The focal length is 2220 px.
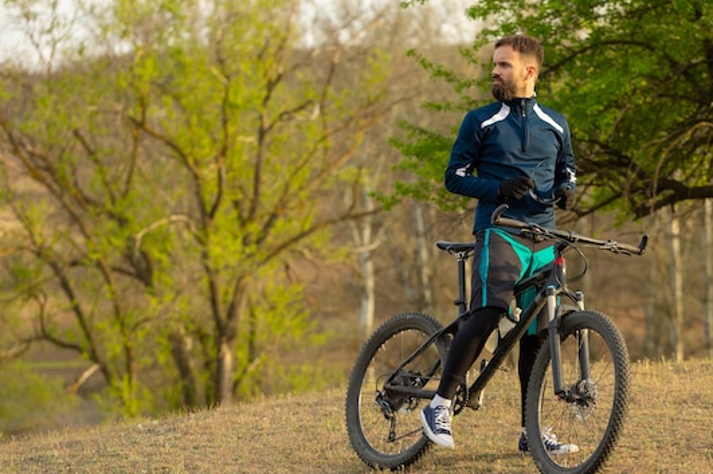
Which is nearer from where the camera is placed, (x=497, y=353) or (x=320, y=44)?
(x=497, y=353)

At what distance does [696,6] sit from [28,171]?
26.0 metres

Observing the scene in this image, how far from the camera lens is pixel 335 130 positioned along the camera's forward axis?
56.6 m

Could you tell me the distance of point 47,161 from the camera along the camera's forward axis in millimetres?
52583

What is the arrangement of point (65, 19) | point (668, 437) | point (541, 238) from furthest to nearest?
point (65, 19), point (668, 437), point (541, 238)

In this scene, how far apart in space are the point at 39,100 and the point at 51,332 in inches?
290

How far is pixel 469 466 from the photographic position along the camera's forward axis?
12015 millimetres

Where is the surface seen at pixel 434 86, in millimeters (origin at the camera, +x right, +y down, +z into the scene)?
(2656, -5129, 75529)

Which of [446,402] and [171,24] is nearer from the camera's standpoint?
[446,402]

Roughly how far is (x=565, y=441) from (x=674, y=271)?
5865 centimetres

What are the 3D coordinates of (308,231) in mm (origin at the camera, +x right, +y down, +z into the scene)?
(-1219, -135, 55886)

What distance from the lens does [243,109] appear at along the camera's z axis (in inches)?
2154

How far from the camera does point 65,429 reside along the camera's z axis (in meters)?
21.2

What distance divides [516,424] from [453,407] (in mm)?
3230

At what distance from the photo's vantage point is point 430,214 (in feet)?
229

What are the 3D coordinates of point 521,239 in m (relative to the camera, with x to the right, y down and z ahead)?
(0.82, 0.01, 10.96)

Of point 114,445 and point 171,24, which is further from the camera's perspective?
point 171,24

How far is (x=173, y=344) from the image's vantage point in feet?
178

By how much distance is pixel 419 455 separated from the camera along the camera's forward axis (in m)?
12.0

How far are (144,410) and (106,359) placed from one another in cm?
266

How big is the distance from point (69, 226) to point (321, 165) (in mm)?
7227

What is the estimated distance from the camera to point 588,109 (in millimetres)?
29113

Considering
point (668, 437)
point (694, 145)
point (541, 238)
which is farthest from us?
point (694, 145)
